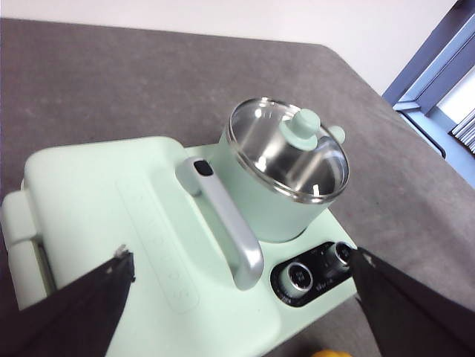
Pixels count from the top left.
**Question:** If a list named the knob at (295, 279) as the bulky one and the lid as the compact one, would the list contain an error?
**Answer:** Yes

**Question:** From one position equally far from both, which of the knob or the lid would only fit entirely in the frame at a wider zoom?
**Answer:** The lid

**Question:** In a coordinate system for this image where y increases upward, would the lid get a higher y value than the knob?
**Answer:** Yes

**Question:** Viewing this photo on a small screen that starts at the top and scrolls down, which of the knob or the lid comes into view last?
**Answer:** The knob

